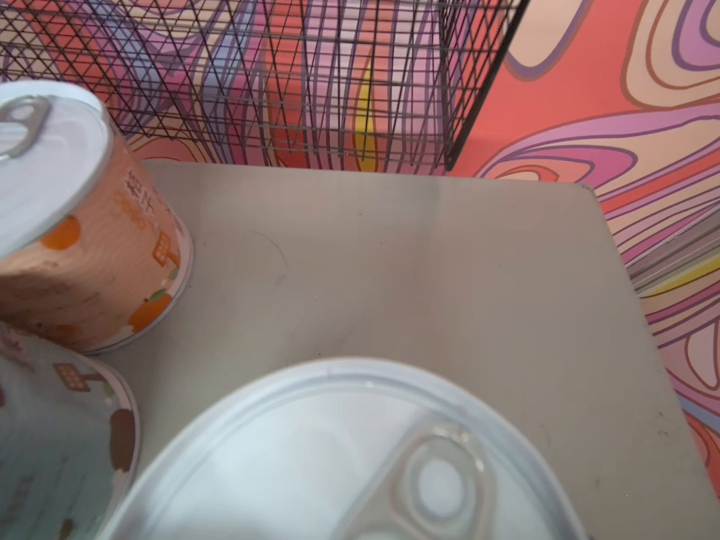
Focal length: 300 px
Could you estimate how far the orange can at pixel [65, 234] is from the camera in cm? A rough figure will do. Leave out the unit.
8
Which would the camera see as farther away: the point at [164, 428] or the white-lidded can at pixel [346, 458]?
point at [164, 428]
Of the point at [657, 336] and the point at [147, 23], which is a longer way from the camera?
point at [657, 336]
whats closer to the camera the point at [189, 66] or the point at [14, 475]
point at [14, 475]
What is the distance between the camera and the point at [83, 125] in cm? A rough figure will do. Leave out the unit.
9
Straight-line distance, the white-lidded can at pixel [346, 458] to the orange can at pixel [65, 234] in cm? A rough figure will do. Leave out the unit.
10
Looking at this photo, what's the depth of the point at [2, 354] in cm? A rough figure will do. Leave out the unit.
7
